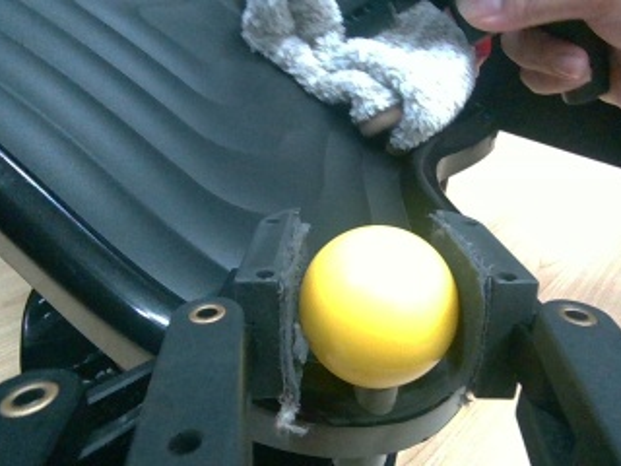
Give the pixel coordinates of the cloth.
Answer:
(373, 59)

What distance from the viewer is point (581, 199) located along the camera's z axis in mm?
395

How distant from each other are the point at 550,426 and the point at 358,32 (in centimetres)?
19.1

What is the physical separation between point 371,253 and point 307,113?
0.425 ft

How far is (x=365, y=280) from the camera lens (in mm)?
81

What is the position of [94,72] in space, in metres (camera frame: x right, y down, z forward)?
(-0.081, -0.060, 0.160)

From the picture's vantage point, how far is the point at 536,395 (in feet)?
0.218

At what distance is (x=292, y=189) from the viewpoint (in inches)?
6.43

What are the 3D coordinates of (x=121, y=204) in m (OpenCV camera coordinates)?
(-0.056, -0.008, 0.126)

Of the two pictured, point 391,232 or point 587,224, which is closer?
point 391,232

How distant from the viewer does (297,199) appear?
6.32 inches

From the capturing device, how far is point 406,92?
0.606 ft

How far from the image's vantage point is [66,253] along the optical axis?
0.354 feet

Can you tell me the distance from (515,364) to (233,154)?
0.123 m

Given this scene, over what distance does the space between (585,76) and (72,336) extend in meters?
0.293

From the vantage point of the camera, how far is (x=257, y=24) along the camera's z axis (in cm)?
21.0

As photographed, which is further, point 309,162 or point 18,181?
point 309,162

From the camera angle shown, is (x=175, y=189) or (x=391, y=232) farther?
(x=175, y=189)

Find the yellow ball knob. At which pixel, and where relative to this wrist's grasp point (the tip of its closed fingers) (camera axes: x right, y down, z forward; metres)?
[379,301], offset (-0.002, 0.005, -0.035)
